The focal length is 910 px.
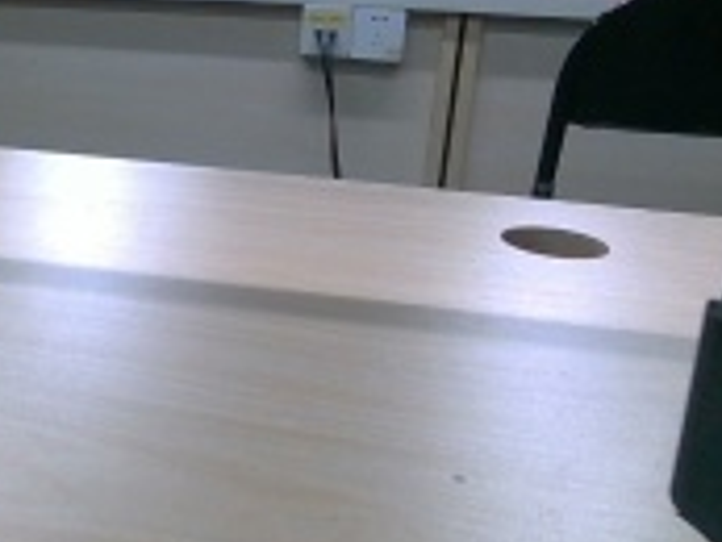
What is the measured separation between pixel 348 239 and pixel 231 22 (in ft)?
3.797

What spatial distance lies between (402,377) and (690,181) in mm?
1277

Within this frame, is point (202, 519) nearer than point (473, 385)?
Yes

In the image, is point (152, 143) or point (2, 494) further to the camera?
point (152, 143)

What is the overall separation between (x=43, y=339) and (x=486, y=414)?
0.520 ft

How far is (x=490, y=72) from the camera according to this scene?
1566 mm

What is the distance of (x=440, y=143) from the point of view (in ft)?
5.242

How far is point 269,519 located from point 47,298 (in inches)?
6.66

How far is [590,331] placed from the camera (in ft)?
1.296

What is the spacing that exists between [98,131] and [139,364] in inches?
54.68

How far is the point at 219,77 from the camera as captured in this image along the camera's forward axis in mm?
1568

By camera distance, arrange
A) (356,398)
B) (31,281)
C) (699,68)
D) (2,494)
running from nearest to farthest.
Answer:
(2,494) < (356,398) < (31,281) < (699,68)

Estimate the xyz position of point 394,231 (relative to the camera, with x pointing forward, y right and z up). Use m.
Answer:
(0.498, 0.015, 0.021)

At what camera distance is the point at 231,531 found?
23.3 cm

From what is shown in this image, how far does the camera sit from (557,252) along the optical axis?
492 mm

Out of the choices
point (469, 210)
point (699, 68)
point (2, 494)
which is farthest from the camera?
point (699, 68)

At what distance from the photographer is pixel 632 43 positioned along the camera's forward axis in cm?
99.0

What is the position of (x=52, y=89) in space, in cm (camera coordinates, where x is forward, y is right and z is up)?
(159.3, -56.1, 33.5)

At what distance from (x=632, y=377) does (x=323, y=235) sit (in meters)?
0.174

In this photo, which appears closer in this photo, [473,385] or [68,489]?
[68,489]

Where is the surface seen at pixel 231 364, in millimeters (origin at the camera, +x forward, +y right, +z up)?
(325, -47, -34)

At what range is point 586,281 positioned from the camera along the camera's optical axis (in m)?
0.454

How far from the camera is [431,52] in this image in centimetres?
155.3
